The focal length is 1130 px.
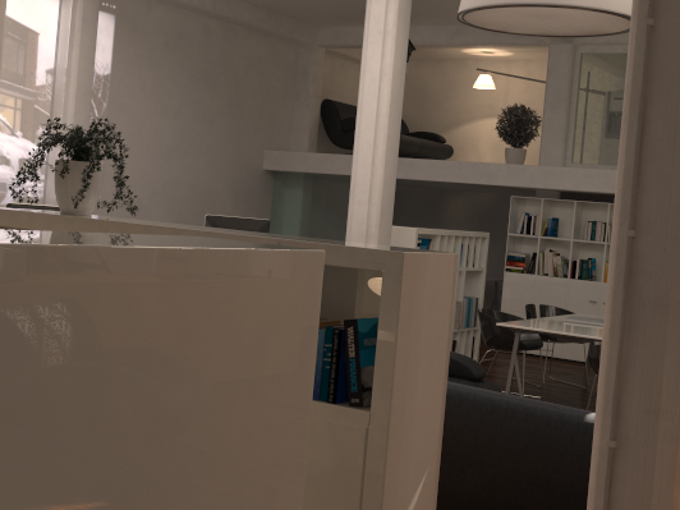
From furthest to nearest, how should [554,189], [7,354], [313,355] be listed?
[554,189] → [313,355] → [7,354]

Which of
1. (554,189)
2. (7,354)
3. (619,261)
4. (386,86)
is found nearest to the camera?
(7,354)

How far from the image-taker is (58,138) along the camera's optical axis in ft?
18.7

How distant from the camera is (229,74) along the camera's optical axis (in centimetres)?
1896

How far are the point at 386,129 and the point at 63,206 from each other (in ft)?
25.2

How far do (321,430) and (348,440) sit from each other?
0.13 metres

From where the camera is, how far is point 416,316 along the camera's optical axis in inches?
181

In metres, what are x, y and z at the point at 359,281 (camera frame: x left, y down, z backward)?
(-0.09, 0.12, -5.06)

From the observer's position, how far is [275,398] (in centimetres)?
370

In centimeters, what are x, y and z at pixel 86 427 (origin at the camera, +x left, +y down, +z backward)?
(65, 44, -289)

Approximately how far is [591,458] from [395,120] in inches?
303

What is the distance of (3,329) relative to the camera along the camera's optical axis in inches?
102

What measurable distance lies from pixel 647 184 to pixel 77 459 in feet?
10.5

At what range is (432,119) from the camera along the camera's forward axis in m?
23.9

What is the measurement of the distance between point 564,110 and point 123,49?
7104mm

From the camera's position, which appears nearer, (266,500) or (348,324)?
(266,500)

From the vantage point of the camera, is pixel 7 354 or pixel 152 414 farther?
pixel 152 414

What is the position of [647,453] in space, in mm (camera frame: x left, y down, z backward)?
(-1353, 874, -5201)

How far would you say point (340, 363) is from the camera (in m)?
4.62

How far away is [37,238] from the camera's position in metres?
2.93

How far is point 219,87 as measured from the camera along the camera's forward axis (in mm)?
18733

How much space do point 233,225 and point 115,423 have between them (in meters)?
12.1

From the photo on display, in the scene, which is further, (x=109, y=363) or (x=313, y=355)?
(x=313, y=355)
